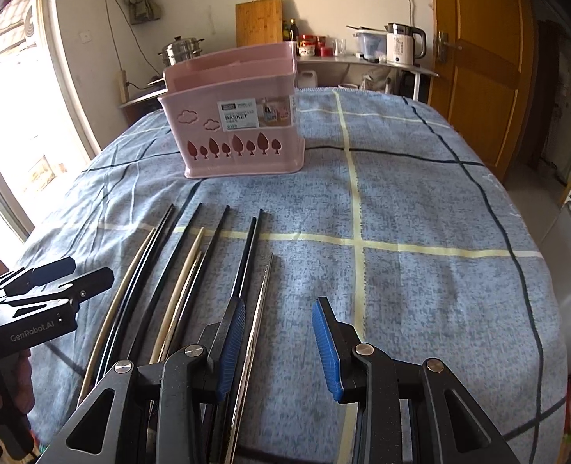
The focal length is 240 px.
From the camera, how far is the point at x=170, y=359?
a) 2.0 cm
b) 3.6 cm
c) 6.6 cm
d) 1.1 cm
c
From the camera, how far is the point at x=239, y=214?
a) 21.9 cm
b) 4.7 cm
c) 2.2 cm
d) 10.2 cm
a
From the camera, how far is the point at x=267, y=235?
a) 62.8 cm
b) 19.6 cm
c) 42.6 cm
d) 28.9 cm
b
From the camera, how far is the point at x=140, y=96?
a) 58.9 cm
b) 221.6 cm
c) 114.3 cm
c
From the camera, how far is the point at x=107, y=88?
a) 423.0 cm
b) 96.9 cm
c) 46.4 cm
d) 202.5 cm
b
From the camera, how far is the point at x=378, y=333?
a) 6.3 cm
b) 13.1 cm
b
